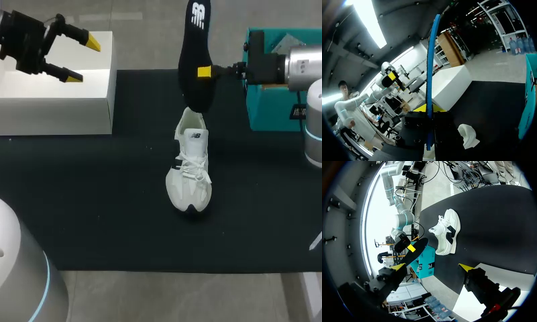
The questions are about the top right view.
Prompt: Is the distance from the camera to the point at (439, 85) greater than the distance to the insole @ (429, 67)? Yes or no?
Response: yes

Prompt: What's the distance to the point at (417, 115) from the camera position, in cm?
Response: approximately 7.7 centimetres

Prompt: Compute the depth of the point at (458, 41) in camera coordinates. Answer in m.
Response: approximately 2.747 metres

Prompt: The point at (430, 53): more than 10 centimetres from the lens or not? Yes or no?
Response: no

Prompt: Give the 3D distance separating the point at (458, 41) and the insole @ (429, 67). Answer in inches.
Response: approximately 134.9 inches

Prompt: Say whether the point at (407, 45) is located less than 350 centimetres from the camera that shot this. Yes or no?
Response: no

